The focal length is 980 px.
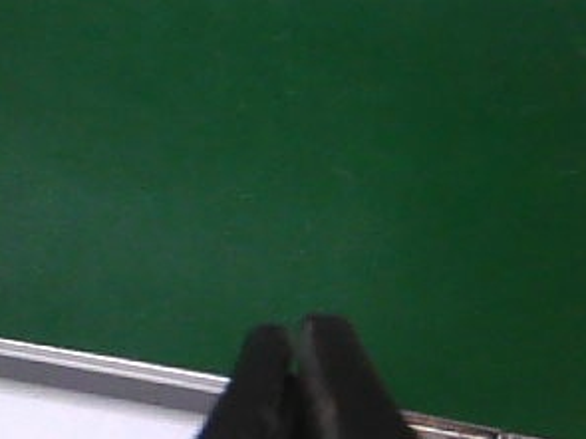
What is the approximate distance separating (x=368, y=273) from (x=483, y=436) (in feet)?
0.18

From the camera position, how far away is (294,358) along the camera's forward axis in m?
0.10

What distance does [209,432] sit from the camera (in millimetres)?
89

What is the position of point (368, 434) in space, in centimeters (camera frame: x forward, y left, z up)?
(8.8, -0.7, -1.9)

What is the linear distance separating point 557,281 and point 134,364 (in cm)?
12.3

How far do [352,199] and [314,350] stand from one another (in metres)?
0.19

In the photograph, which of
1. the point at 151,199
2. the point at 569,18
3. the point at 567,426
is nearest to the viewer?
the point at 567,426

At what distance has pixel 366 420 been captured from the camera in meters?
0.09

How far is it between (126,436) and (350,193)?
0.12m

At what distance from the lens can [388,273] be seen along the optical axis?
0.29 meters

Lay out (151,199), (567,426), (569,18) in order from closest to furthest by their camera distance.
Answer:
(567,426), (151,199), (569,18)

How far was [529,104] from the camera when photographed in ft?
1.00

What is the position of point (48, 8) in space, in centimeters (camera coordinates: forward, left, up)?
(31.4, 7.9, 6.8)

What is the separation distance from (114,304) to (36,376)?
0.191 ft

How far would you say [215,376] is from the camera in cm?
27.6

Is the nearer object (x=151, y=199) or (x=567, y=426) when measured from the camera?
(x=567, y=426)

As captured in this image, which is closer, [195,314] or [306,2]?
[195,314]

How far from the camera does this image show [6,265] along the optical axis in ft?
0.94

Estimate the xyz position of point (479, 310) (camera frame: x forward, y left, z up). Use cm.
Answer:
(28.3, -5.3, -2.6)

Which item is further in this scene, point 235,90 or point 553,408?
point 235,90

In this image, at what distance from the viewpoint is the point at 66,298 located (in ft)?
0.93

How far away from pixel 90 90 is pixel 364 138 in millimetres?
87

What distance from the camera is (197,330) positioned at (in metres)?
0.28
